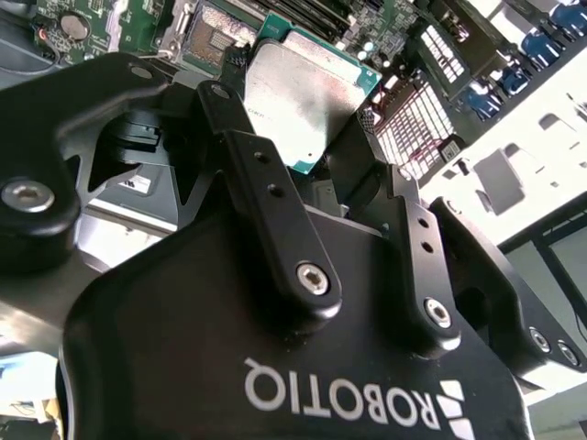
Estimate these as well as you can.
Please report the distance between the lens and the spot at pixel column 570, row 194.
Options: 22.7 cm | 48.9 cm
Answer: 48.9 cm
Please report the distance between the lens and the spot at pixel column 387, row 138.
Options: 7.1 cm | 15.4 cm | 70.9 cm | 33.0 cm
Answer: 33.0 cm
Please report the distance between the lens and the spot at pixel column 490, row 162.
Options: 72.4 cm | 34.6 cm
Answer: 34.6 cm
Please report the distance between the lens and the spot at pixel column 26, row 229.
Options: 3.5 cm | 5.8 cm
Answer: 5.8 cm
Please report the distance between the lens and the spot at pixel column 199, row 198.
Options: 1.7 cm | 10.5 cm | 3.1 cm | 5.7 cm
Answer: 10.5 cm
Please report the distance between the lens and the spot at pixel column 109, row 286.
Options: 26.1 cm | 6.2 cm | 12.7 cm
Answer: 6.2 cm
